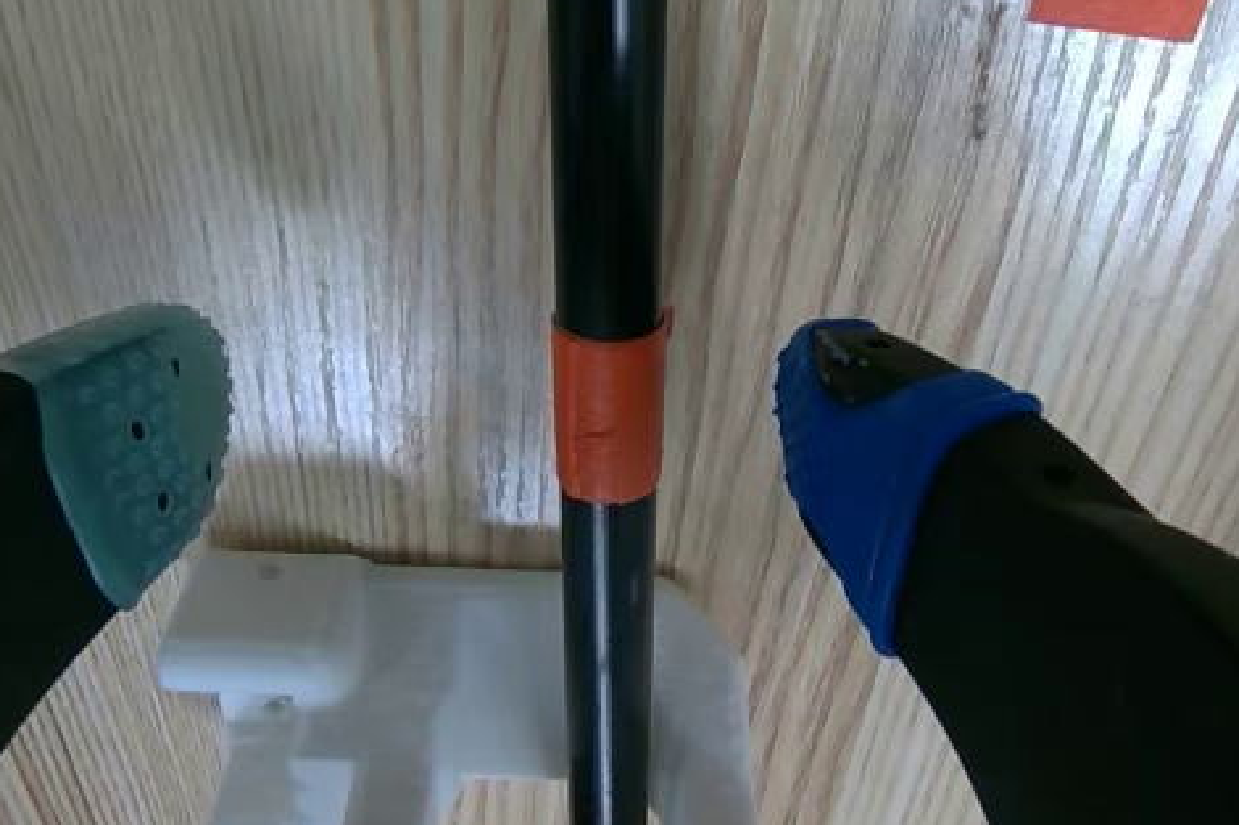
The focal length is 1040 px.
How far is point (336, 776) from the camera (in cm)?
14.4
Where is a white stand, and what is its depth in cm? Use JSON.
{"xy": [478, 752], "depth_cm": 15.0}
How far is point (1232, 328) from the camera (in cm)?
14.0
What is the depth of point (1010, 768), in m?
0.090
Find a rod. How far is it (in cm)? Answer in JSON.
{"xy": [607, 90], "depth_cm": 9.7}
